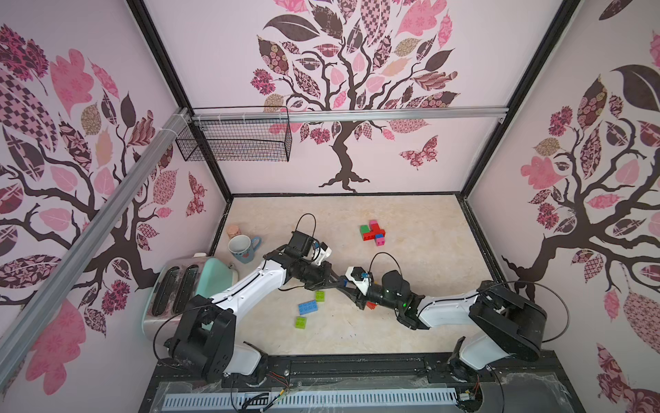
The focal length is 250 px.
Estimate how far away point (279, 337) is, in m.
0.83
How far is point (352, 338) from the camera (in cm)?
82.1
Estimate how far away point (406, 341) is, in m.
0.81
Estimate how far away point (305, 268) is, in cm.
71.2
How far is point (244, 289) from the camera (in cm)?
50.1
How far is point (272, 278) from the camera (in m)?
0.56
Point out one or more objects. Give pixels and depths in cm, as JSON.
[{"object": "red long brick", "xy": [367, 236], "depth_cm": 106.1}, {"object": "black base rail", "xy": [346, 373], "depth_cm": 76.2}, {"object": "black wire basket", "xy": [227, 130], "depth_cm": 94.0}, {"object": "small pink cup", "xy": [232, 231], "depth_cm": 95.6}, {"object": "blue floral mug", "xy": [241, 247], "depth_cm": 97.9}]
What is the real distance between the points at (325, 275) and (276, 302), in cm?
29.4
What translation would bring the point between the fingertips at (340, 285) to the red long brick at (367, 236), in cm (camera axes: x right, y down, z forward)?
11.8, -13.6, 26.0
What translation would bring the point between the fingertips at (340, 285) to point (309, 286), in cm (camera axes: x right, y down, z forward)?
-9.4, -0.7, -4.5
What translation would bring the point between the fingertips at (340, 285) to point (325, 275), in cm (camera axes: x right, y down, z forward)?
-4.4, -5.1, -8.3
